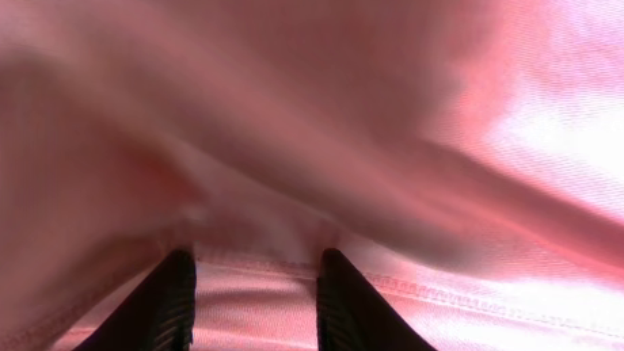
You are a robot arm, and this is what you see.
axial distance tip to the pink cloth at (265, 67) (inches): 0.5
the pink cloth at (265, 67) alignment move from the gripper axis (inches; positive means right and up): 0.2, 1.7
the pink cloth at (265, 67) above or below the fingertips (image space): above
